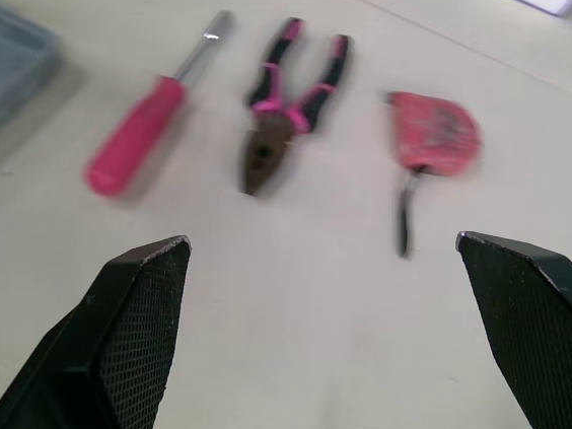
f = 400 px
Q1. Camera distance of the spot at pixel (x=385, y=227)? I need it in inches. Answer in a sentence.
A1. That's 9.3 inches.

Q2. I want to know how far the spot at pixel (x=125, y=146) is from the pliers @ (x=268, y=141). I need it in inches. Tell me briefly.
A2. Looks like 3.2 inches.

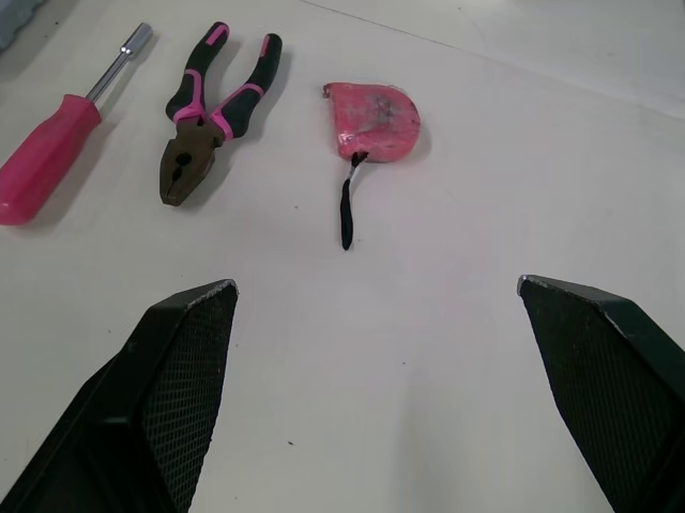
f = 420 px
Q3. Camera distance of the spot at pixel (x=564, y=327)? I need it in inches. Answer in a sentence.
A3. That's 3.3 inches.

Q4. I want to know how far the pink tape measure @ (x=374, y=122) is from the spot at pixel (x=141, y=136). I need it in inches. Tell me briefly.
A4. Looks like 5.6 inches.

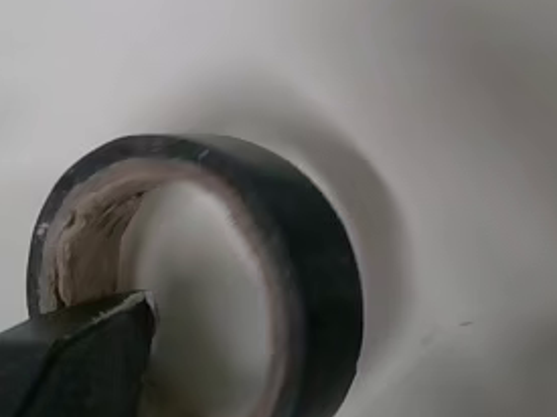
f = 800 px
Q5. Camera distance of the tape roll @ (x=321, y=278)? I need it in inches. Answer in a sentence.
A5. That's 3.5 inches.

Q6. I want to know how far the tape roll @ (x=321, y=278) is from the spot at pixel (x=35, y=330). I need it in inches. Tell me briefly.
A6. Looks like 1.2 inches.

